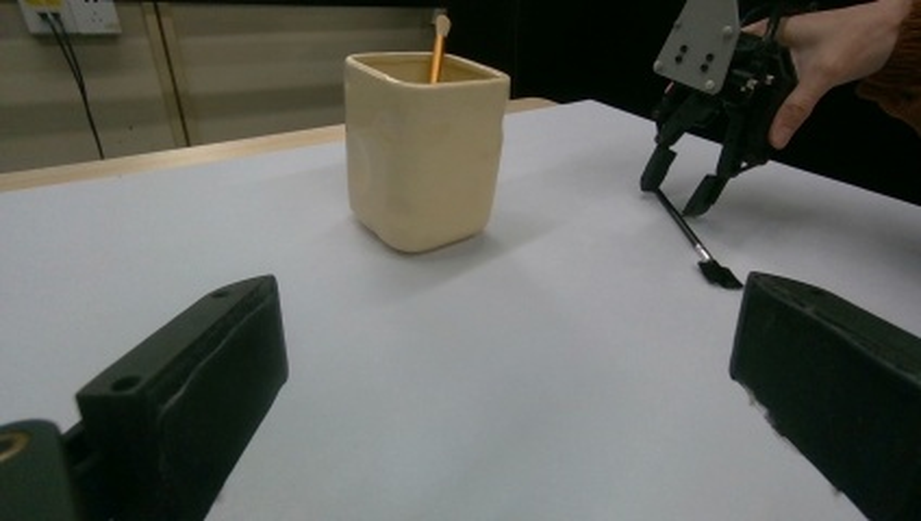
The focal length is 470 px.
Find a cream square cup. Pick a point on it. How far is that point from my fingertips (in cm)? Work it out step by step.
Where the fingertips would meet: at (504, 288), depth ≈ 11.2 cm
Cream square cup: at (424, 126), depth ≈ 25.5 cm
Ahead = object depth − fingertip depth = 25.5 − 11.2 = 14.3 cm
Right of the fingertips ≈ -2.9 cm
Down from the fingertips ≈ -7.9 cm
Distance = √(ahead² + right² + down²) = √(14.3² + (-2.9)² + (-7.9)²) = 16.6 cm
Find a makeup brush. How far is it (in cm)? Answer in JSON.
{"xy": [442, 24], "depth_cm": 31.9}
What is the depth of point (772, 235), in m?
0.39
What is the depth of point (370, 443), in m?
0.19
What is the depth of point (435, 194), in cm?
28.2
